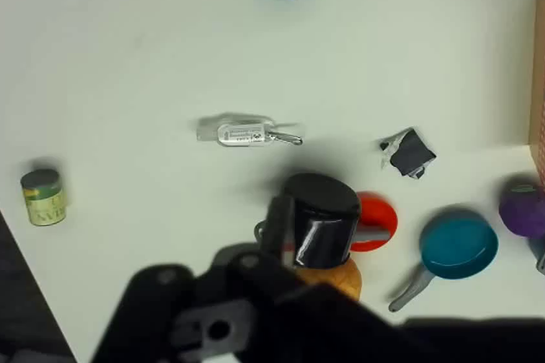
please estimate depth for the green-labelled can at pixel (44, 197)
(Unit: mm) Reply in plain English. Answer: The depth of the green-labelled can at pixel (44, 197) is 593 millimetres.
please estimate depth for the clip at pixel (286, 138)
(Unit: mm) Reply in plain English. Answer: The depth of the clip at pixel (286, 138) is 630 millimetres.
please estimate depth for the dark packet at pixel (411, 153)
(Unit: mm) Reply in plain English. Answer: The depth of the dark packet at pixel (411, 153) is 651 millimetres.
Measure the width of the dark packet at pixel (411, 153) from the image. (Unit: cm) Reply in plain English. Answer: A gripper closing on the dark packet at pixel (411, 153) needs an opening of about 5.7 centimetres.
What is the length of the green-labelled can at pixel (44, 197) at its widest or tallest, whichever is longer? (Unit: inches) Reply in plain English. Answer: The longest visible dimension of the green-labelled can at pixel (44, 197) is 3.1 inches.
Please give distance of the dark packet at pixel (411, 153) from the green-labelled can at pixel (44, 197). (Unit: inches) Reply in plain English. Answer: Measured in 3D, the distance from the dark packet at pixel (411, 153) to the green-labelled can at pixel (44, 197) is 18.7 inches.
